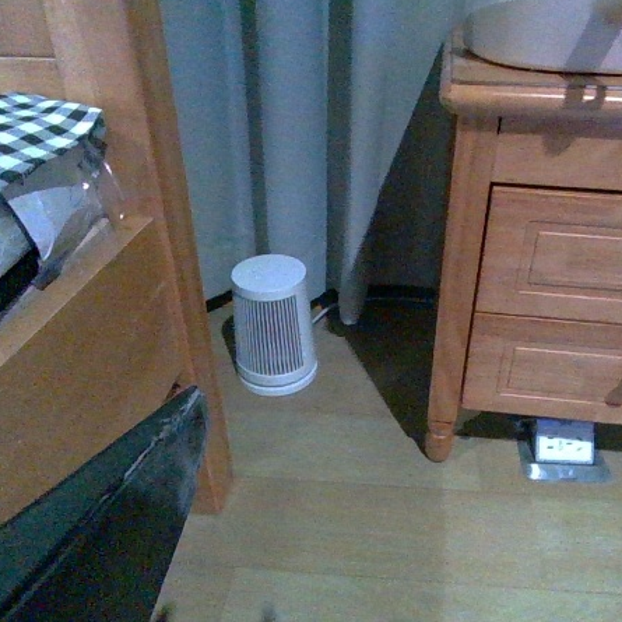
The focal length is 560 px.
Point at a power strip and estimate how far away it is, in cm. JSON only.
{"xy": [563, 440], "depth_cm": 77.0}
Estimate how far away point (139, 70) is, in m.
0.406
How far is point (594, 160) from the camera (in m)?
0.508
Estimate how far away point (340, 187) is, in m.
0.894
